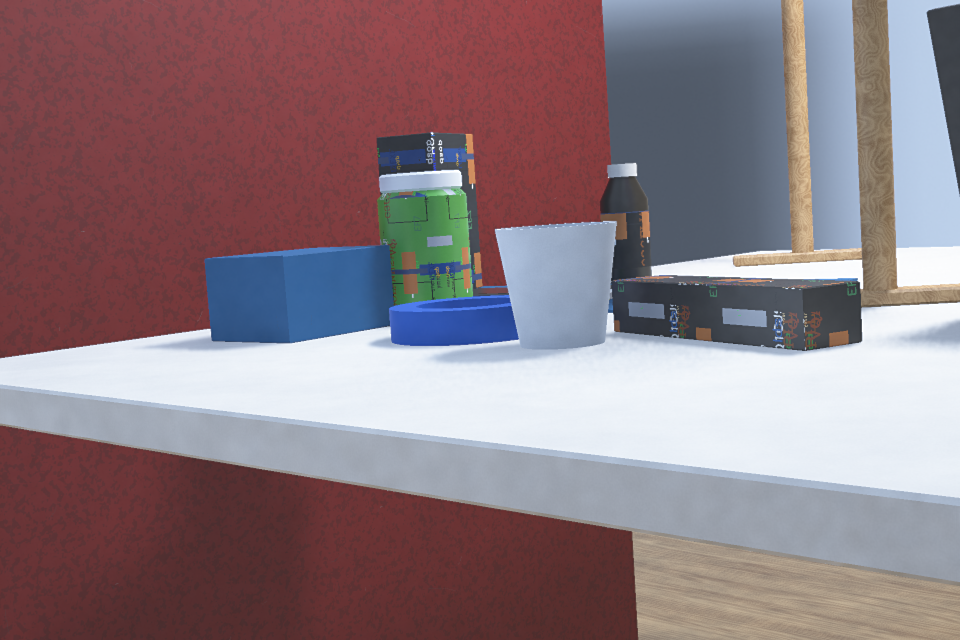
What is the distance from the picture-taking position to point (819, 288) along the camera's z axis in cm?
73.0

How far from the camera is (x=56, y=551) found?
1319 millimetres

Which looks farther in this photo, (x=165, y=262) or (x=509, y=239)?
(x=165, y=262)

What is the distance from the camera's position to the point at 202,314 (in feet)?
4.726

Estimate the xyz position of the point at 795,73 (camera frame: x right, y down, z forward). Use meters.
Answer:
(0.360, -0.281, 1.454)

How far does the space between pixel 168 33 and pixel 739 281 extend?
83.8 cm

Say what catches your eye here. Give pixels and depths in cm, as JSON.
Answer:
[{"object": "jar", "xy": [426, 235], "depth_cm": 103.1}, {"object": "bottle", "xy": [630, 224], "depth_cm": 130.6}]

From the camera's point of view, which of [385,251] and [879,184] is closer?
[879,184]

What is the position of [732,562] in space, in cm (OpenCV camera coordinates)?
(52.9, 50.8, 266.8)

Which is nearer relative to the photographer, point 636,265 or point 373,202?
point 636,265

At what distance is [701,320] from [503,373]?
0.512ft

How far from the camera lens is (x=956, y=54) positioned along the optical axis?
80.9 centimetres

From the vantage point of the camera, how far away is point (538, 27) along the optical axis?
1.837 m

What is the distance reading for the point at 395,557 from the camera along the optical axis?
65.25 inches

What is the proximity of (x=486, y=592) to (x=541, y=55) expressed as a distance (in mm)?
770

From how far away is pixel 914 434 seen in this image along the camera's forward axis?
0.478 meters

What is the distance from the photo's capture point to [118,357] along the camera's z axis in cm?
94.5

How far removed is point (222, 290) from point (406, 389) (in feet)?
1.193
